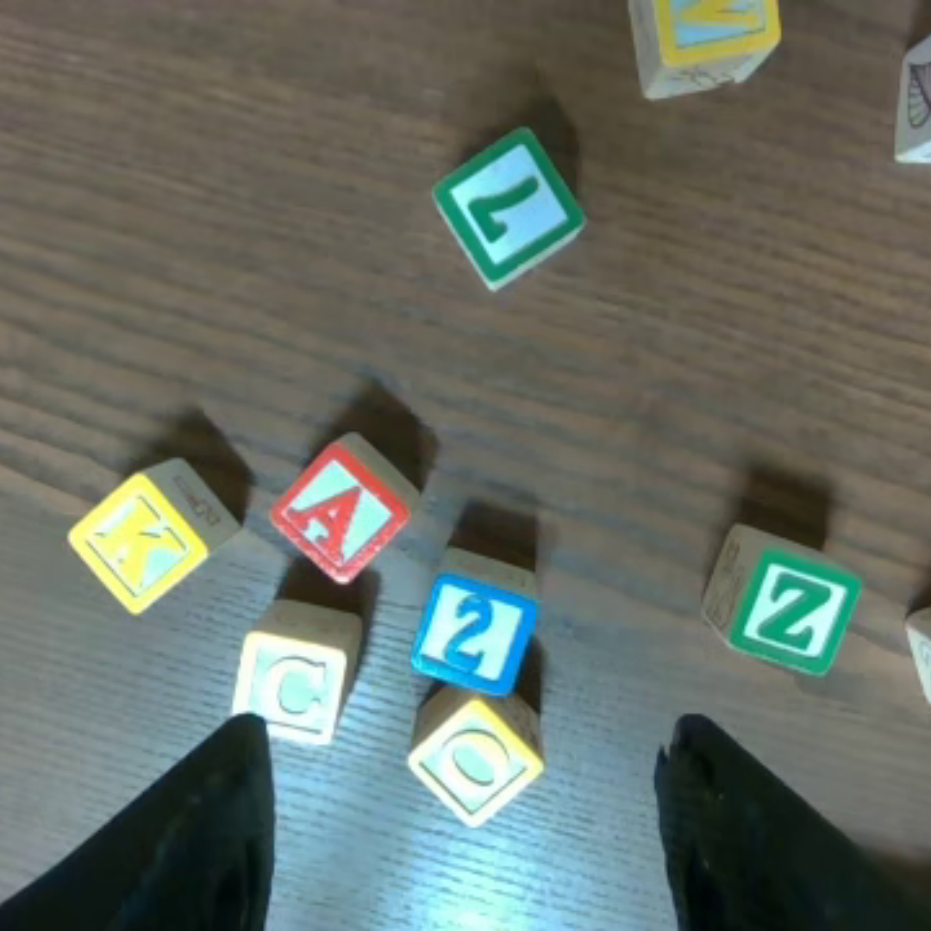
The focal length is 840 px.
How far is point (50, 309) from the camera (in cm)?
25.5
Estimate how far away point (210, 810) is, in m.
0.08
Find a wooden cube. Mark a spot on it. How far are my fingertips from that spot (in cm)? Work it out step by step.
Where the fingertips would meet: at (450, 764), depth ≈ 9.5 cm
Wooden cube: at (301, 650), depth ≈ 23.5 cm
Ahead = object depth - fingertip depth = 23.5 - 9.5 = 14.0 cm
Right of the fingertips ≈ -4.3 cm
Down from the fingertips ≈ 1.8 cm
Total distance = sqrt(ahead^2 + right^2 + down^2) = sqrt(14.0^2 + (-4.3)^2 + 1.8^2) = 14.8 cm
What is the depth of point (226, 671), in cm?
27.0
